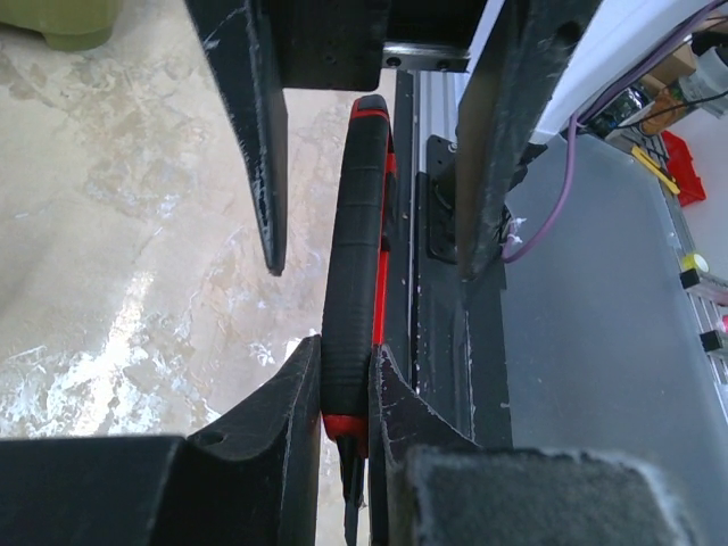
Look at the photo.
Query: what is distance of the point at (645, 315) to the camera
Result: 0.656 meters
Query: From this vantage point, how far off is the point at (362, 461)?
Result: 0.127 meters
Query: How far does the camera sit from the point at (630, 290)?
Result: 0.668 meters
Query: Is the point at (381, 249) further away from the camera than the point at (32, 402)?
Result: No
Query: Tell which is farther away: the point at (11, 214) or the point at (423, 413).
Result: The point at (11, 214)
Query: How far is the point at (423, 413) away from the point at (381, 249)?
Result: 0.087 meters
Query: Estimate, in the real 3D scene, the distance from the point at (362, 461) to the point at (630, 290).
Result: 0.672 meters
